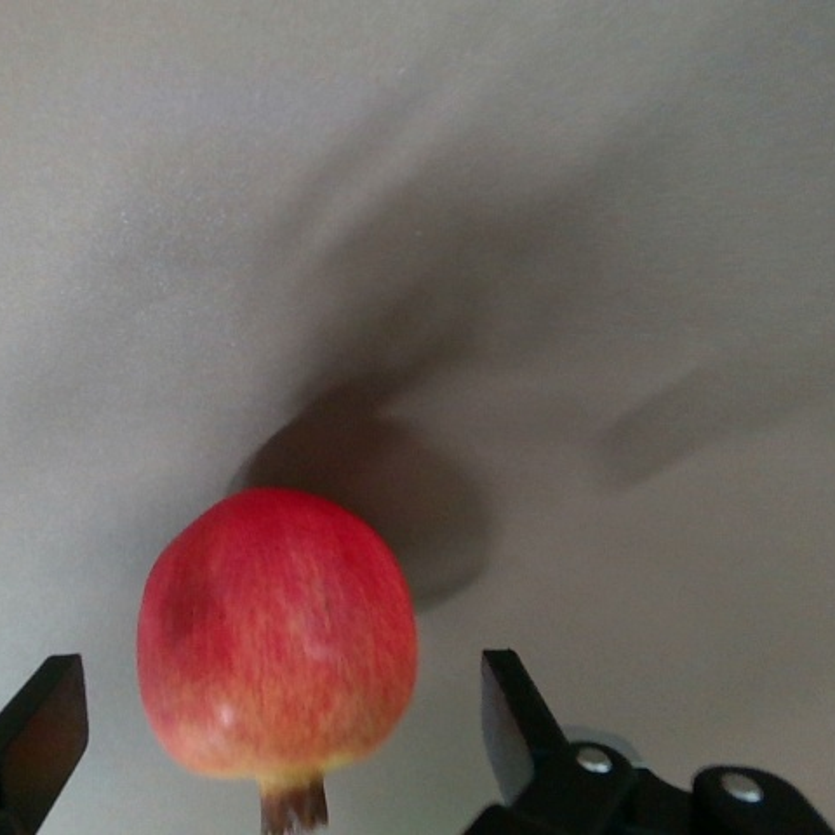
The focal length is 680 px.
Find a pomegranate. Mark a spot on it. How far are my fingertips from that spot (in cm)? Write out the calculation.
Where the fingertips would meet: pixel (285, 665), depth: about 16.4 cm
Pomegranate: pixel (277, 644), depth: about 15.2 cm
Forward = object depth - fingertip depth = 15.2 - 16.4 = -1.2 cm
Right of the fingertips: about -0.1 cm
Down from the fingertips: about -0.9 cm
Distance = sqrt(forward^2 + right^2 + down^2) = sqrt((-1.2)^2 + (-0.1)^2 + (-0.9)^2) = 1.5 cm
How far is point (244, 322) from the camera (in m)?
0.183
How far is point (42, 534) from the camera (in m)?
0.238
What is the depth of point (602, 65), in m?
0.138
